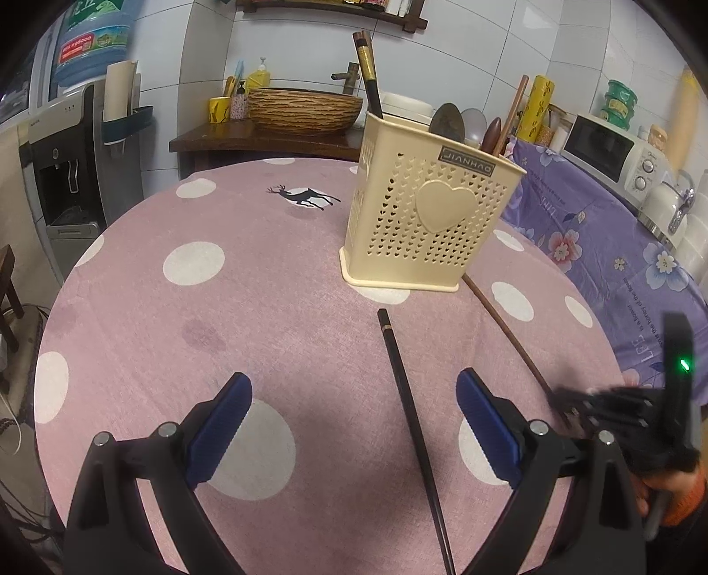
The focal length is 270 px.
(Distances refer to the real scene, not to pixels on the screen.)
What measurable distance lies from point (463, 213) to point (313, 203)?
22.9cm

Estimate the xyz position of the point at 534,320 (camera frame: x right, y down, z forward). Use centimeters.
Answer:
(23.0, 2.9, 29.1)

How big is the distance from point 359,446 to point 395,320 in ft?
0.391

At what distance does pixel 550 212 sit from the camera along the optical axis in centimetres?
74.0

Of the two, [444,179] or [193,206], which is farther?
[193,206]

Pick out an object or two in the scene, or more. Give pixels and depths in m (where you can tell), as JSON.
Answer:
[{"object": "brown chopstick", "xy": [505, 330], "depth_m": 0.263}, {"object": "cream perforated utensil holder", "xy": [427, 221], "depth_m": 0.220}, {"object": "microwave", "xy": [613, 153]}, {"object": "woven basket", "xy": [305, 109], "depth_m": 0.615}, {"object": "round table", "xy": [199, 319], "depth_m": 0.196}, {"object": "water dispenser", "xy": [67, 168]}]

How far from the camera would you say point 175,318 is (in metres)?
0.190

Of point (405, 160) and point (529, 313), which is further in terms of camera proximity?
point (529, 313)

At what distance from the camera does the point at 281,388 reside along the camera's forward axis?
0.173m

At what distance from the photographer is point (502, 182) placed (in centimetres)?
19.4

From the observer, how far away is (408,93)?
923mm

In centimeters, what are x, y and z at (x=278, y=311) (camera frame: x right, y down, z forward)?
(-6.3, 1.1, 22.1)

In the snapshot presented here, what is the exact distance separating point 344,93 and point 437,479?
112.6 centimetres

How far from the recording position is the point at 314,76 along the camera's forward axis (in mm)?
835

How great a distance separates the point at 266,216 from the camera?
32.4 cm

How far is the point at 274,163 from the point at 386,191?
14.89 inches

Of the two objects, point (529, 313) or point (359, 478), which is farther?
point (529, 313)

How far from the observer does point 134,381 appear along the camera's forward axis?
0.466 feet
